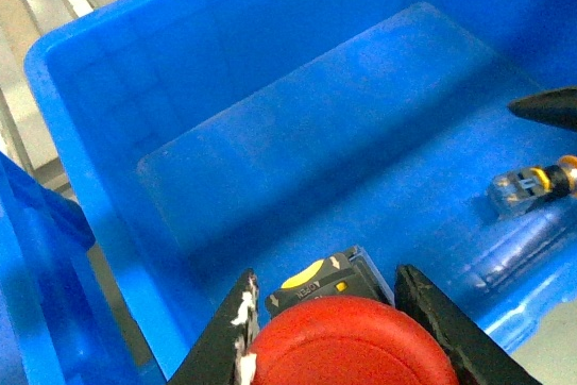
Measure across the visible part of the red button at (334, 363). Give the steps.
True span ≈ 3.1 cm
Edges: (256, 363), (450, 363)
Span in the image = 450 - 256 = 194 px
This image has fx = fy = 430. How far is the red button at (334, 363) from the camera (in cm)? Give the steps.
Depth = focal length · true span / span in the image = 430 · 3.1 / 194 = 6.9 cm
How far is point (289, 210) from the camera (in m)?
0.406
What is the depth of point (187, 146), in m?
0.439
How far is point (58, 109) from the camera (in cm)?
27.3
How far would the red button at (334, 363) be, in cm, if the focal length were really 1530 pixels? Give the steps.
Depth = focal length · true span / span in the image = 1530 · 3.1 / 194 = 24.4 cm
